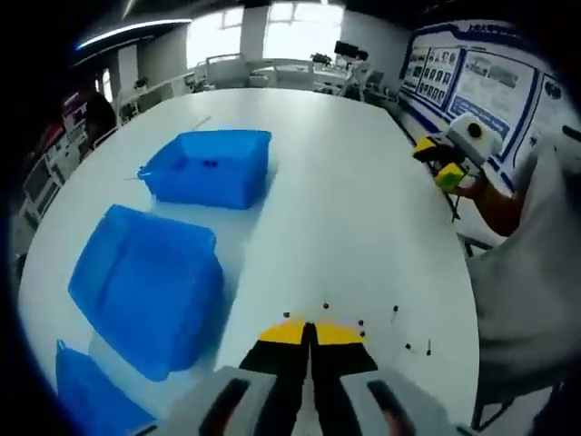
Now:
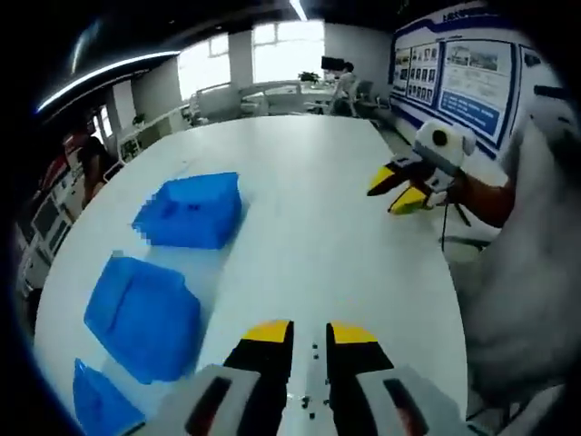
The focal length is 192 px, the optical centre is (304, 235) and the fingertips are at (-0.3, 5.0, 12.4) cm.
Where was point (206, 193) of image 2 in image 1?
[230, 148]
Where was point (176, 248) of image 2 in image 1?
[189, 205]
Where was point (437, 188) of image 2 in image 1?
[469, 172]
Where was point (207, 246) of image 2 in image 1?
[231, 205]
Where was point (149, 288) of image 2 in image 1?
[159, 248]
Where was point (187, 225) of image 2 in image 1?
[205, 181]
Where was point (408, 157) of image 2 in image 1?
[443, 140]
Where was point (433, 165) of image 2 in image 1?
[463, 154]
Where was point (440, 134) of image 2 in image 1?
[476, 128]
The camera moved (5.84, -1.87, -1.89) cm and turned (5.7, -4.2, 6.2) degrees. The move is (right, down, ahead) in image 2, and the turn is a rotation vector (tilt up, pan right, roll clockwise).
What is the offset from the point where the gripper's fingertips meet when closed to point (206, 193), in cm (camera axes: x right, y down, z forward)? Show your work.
Same point in image 1: (230, 148)
Lens distortion: significant, but it mostly cancels in the depth
Corrected for the turn = (230, 148) rotated by (-5.7, 4.2, -6.2) degrees = (241, 179)
Shift in x = 241 - 206 = 35 px
Pixels from centre = 241 - 304 = -63 px
Depth = (focal length * move right - pixels from centre * move ahead) / shift = (192 * 5.84 - (-63) * (-1.89)) / 35 = (1121.28 - 119.07) / 35 = 1002.21 / 35 = 28.6 cm
Right of the camera ~ -16.4 cm
Down from the camera ~ -7.2 cm
Offset = (right, down, depth) - fingertips = (-16.4, -7.2, 28.6) - (-0.3, 5.0, 12.4) = (-16.1, -12.2, 16.2) cm
Would the fingertips close on that exact spot? no
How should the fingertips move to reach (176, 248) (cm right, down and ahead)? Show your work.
Same point in image 1: (189, 205)
Lens distortion: too large to triangulate
Depth by eye ~ 24.0 cm
Right of the camera ~ -19.1 cm
Down from the camera ~ 1.8 cm
Offset = (right, down, depth) - fingertips = (-19.1, 1.8, 24.0) - (-0.3, 5.0, 12.4) = (-18.8, -3.2, 11.6) cm
Would the fingertips close on that exact spot? no
